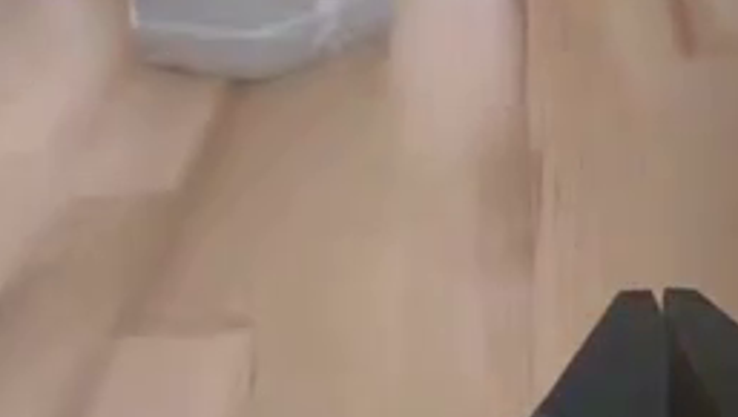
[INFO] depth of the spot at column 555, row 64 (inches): 17
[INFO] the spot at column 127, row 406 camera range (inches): 12
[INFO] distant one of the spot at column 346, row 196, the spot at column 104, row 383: spot at column 346, row 196
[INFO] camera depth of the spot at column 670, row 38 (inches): 17
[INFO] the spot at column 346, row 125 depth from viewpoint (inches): 16
